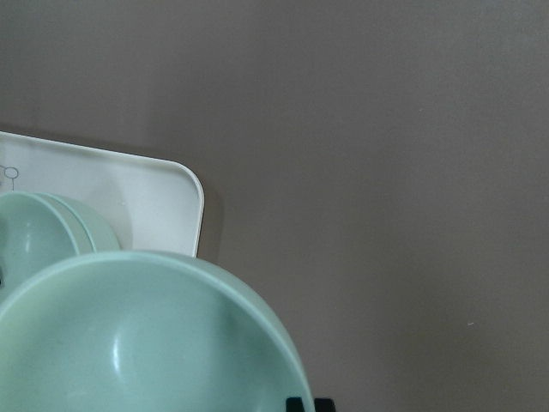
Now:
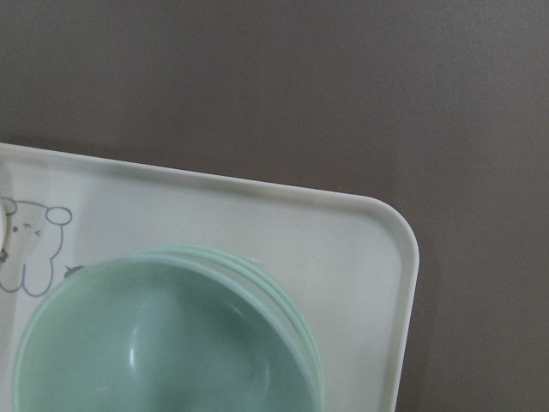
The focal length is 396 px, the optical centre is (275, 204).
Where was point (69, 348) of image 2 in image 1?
[1, 245]
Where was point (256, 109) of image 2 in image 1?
[120, 105]
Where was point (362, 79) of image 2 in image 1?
[180, 86]
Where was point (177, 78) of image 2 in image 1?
[76, 85]
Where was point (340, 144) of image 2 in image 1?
[167, 128]
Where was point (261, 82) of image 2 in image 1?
[123, 88]
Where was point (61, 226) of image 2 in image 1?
[12, 179]
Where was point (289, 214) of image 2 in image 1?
[137, 173]
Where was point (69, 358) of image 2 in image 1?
[1, 251]
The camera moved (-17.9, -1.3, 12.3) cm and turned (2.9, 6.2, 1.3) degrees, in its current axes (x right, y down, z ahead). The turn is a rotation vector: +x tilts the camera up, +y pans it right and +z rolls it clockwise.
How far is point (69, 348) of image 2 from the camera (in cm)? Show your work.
Match in image 1: (1, 245)
Lens distortion: small
With the camera's turn undone = (1, 245) rotated by (-2.9, -6.2, -1.3) degrees = (-69, 277)
Shift in x = -69 - 69 = -138 px
Pixels from centre = -69 - 275 = -344 px
Depth = (focal length · move right - pixels from centre · move ahead) / shift = (396 · (-17.9) - (-344) · 12.3) / (-138) = (-7088.4 - (-4231.2)) / (-138) = -2857.2 / (-138) = 20.7 cm
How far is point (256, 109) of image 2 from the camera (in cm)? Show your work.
Match in image 1: (120, 105)
Lens distortion: small
With the camera's turn undone = (120, 105) rotated by (-2.9, -6.2, -1.3) degrees = (68, 126)
Shift in x = 68 - 256 = -188 px
Pixels from centre = 68 - 275 = -207 px
Depth = (focal length · move right - pixels from centre · move ahead) / shift = (396 · (-17.9) - (-207) · 12.3) / (-188) = (-7088.4 - (-2546.1)) / (-188) = -4542.3 / (-188) = 24.2 cm
